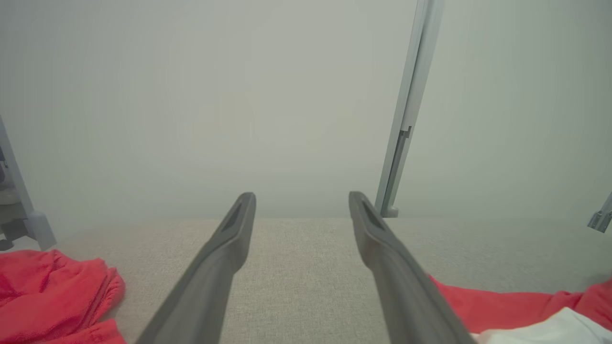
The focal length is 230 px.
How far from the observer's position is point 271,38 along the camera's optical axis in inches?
21.04

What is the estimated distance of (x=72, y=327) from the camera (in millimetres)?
178

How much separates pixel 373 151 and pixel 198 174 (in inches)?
19.49

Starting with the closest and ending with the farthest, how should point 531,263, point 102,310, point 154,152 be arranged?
point 102,310
point 531,263
point 154,152

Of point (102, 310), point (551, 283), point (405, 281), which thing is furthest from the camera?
point (551, 283)

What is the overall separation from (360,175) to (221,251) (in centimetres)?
66.8

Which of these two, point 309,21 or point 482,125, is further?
point 482,125

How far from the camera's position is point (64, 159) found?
55.8 cm

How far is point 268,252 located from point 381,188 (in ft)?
1.690

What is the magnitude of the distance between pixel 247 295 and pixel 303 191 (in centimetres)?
46.2

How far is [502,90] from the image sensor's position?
2.165 ft

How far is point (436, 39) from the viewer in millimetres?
593

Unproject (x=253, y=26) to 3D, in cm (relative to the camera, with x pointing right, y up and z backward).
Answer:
(-11.9, 35.2, -51.9)

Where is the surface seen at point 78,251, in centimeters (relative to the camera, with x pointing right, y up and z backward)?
(-32.1, -9.7, -31.7)

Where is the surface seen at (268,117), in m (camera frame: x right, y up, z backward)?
(-0.095, 0.169, -0.603)

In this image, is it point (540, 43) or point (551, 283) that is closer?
point (551, 283)

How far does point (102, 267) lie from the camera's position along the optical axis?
226mm

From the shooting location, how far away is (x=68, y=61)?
1.578 ft

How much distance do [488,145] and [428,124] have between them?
22.9cm

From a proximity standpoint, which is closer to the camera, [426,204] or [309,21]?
[309,21]

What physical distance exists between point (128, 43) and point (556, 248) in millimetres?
926

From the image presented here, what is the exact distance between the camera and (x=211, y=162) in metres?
0.624

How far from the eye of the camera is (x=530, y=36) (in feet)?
1.981
